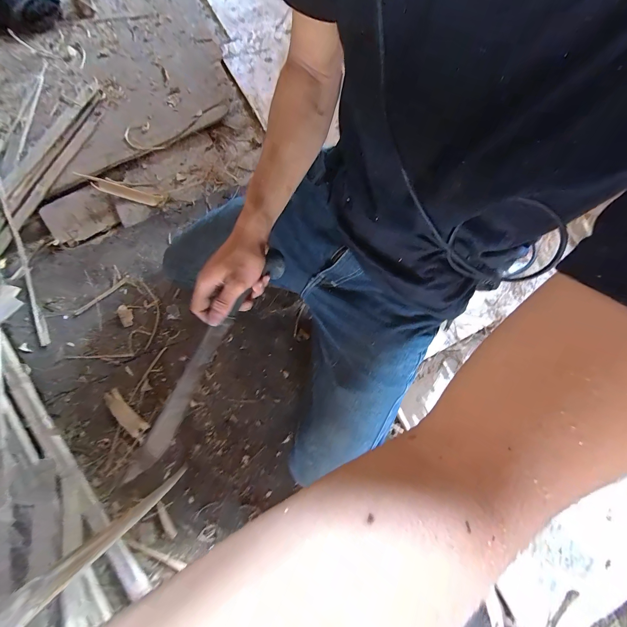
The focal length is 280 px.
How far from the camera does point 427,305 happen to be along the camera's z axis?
418 millimetres

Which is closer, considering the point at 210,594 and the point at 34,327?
the point at 210,594

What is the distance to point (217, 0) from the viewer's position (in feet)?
3.233

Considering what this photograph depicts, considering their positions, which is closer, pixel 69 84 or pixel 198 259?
pixel 198 259

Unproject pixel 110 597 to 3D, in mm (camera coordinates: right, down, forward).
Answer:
(-423, 593, 584)

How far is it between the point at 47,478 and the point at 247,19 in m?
1.458

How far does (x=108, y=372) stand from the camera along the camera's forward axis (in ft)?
2.322

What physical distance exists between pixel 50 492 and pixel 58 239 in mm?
640

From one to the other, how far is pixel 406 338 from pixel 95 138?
40.41 inches

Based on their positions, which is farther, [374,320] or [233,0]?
[233,0]

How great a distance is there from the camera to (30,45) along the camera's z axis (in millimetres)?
893

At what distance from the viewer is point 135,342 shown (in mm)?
717

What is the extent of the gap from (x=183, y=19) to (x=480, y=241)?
4.132ft

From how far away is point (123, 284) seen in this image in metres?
0.742

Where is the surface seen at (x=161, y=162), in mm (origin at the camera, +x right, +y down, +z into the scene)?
(-450, -444, 824)

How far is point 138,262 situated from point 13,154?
1.630ft

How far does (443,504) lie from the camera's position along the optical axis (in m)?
0.118

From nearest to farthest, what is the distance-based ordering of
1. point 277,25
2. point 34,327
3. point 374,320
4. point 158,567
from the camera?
1. point 374,320
2. point 158,567
3. point 34,327
4. point 277,25

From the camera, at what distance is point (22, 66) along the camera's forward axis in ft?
3.000

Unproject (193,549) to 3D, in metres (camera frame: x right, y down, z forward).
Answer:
(-0.262, 0.516, 0.610)

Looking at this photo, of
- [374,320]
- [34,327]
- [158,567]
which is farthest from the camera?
[34,327]

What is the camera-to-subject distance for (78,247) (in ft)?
2.559

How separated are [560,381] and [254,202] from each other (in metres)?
0.354
